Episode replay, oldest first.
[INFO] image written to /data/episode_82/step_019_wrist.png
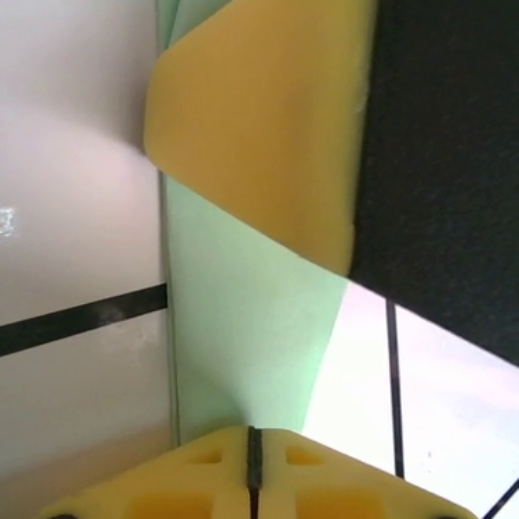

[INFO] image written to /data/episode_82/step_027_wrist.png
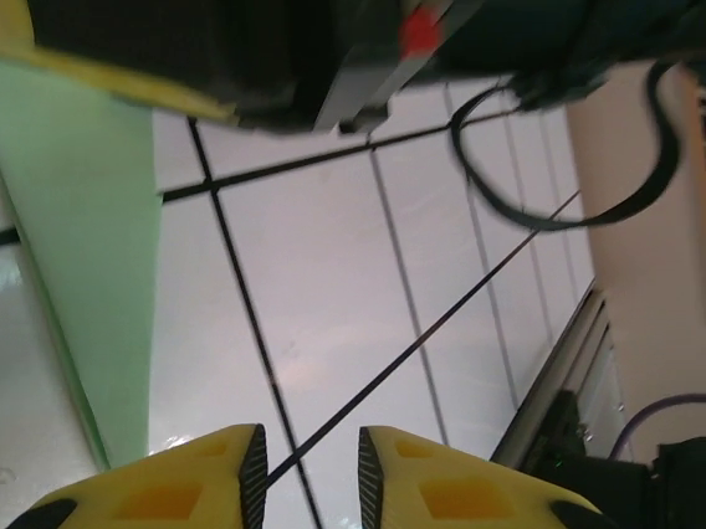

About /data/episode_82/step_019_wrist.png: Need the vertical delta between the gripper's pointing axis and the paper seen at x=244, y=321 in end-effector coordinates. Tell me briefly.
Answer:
Nudge it 0.020 meters up.
